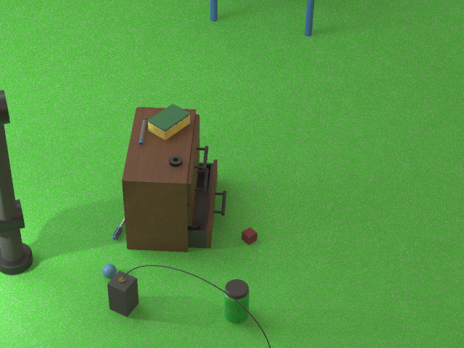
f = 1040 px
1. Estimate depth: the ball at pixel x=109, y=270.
3.02 meters
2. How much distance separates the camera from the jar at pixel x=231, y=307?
2.88 meters
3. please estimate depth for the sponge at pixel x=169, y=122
3.10 meters
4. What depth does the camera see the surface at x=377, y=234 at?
3.20 meters
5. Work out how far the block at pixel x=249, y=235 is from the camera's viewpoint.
3.14 meters
